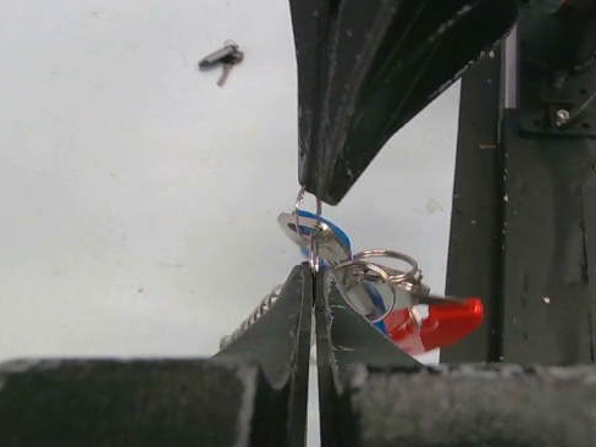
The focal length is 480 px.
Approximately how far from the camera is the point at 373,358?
81 millimetres

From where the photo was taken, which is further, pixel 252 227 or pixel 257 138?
pixel 257 138

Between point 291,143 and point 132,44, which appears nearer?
point 291,143

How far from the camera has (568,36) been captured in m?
0.393

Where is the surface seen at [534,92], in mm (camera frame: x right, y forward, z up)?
(216, 423, 120)

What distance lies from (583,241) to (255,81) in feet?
1.134

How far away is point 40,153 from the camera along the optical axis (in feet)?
1.672

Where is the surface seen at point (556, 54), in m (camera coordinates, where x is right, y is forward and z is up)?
(0.231, 0.412, 0.151)

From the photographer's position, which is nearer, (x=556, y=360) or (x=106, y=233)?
(x=556, y=360)

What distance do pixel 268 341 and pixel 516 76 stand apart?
444 mm

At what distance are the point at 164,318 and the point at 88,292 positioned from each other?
3.05 inches

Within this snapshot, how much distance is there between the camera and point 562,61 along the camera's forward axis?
16.32 inches

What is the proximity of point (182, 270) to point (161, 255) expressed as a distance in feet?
0.085

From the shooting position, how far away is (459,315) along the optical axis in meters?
0.183

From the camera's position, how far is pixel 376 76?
0.404ft

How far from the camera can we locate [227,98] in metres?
0.501

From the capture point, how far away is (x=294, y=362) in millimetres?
79
